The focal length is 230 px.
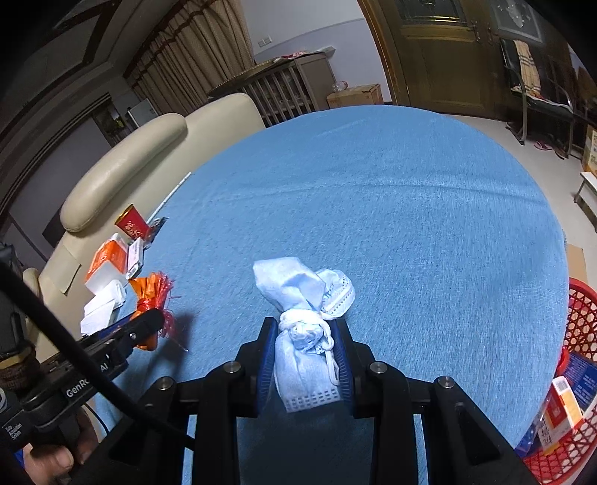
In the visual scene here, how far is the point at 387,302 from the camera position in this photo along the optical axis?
16.6cm

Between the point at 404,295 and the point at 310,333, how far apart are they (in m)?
0.096

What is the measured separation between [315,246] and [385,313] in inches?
4.06

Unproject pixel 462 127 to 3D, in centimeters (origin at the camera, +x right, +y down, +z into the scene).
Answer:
(29.8, -25.1, 29.1)

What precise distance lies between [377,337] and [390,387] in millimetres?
93

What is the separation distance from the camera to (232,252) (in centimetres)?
28.1

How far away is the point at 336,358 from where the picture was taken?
10.0 centimetres

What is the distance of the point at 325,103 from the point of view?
5.896ft

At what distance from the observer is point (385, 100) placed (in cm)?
187.6

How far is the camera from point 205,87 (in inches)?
95.06

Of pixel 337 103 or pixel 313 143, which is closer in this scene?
pixel 313 143

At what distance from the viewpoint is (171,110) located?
2.899 m

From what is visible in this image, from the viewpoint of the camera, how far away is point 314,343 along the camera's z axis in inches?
4.13

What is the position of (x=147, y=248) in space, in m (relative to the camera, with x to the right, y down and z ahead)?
(-0.338, -0.032, 0.421)

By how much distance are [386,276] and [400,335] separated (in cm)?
5.3

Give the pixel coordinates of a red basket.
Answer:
(577, 336)

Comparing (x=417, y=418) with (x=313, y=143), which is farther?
(x=313, y=143)

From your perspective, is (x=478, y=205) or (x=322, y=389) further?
(x=478, y=205)
